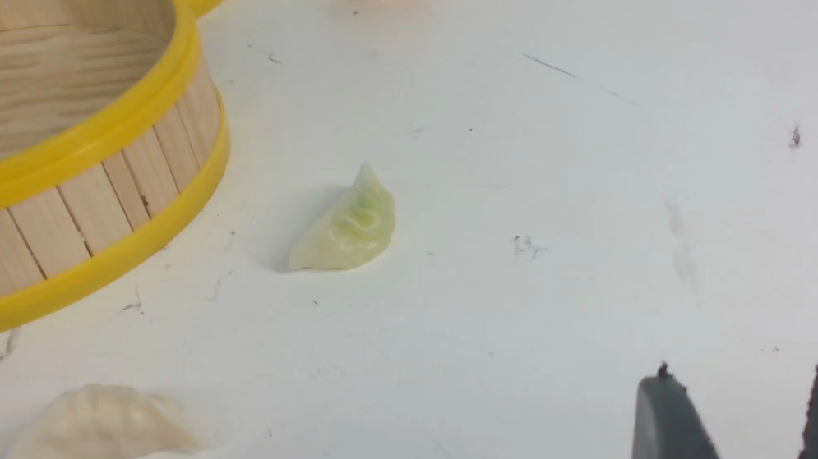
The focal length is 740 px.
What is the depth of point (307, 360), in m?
0.277
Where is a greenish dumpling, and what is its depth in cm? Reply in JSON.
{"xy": [344, 225], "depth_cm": 30.4}
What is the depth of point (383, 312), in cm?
29.3
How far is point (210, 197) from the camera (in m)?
0.352
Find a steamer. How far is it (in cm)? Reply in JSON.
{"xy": [74, 147], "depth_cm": 27.7}
